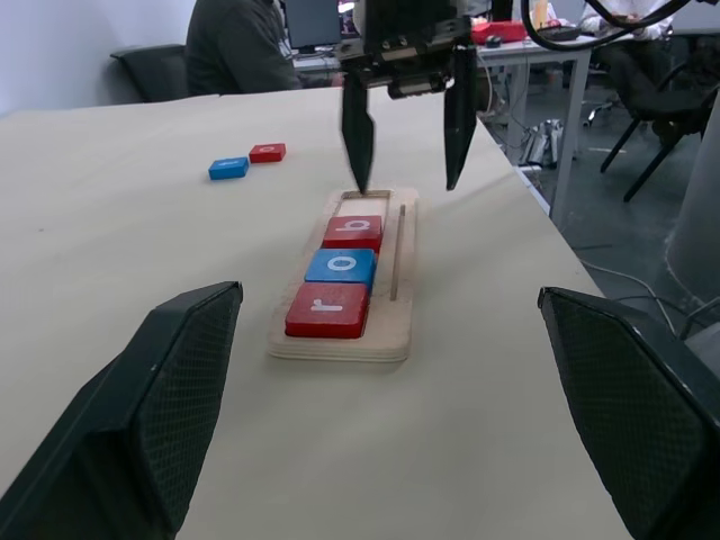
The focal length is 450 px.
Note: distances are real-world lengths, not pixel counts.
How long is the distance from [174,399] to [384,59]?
22.0cm

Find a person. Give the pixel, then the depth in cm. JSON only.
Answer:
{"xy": [237, 44], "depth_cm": 91.3}

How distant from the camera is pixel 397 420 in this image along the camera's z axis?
147mm

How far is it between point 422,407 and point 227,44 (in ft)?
3.195

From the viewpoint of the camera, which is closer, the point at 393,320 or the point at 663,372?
the point at 663,372

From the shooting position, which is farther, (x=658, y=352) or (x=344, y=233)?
(x=344, y=233)

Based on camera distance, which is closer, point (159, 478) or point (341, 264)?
point (159, 478)

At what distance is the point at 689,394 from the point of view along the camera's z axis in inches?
2.33

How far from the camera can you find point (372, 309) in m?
0.188

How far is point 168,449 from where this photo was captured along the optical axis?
6.5cm

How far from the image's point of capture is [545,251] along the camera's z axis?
234 millimetres

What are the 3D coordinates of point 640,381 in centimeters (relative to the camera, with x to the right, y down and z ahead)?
(4.3, 1.7, 6.7)

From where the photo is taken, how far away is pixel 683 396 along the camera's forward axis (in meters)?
0.060

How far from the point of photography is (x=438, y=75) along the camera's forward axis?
0.805ft

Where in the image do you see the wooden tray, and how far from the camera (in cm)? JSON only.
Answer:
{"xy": [396, 270], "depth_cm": 21.3}

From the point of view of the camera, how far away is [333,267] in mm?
211

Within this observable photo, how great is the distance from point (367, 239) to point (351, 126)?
7.1 cm

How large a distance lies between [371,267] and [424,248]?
0.156ft

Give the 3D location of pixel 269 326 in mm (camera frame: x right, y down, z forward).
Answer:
(-38, 22, 187)
